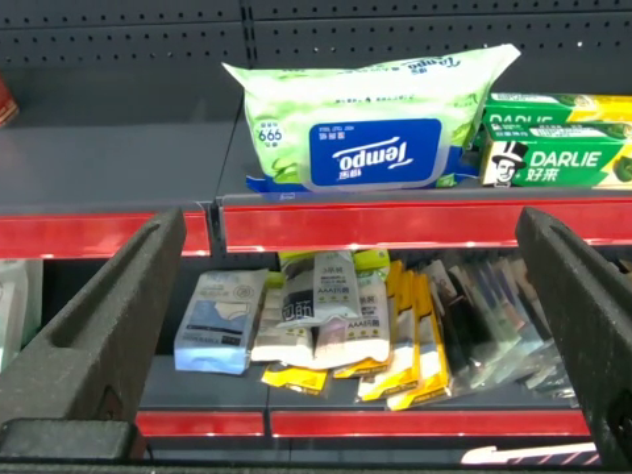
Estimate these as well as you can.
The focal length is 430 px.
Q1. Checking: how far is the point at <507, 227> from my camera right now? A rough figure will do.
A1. Approx. 350 mm

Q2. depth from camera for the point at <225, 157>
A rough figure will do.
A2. Approx. 423 mm

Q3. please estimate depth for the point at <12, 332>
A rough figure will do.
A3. Approx. 721 mm

